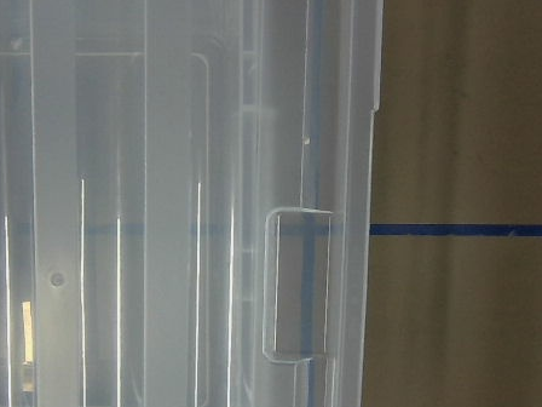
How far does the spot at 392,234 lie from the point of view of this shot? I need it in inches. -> 18.9 in
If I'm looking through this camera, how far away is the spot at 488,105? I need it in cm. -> 47.4 cm
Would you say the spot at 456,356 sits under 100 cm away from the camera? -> yes
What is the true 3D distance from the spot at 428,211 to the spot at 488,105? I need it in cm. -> 9.8 cm
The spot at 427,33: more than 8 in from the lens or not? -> yes
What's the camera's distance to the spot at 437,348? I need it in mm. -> 487 mm
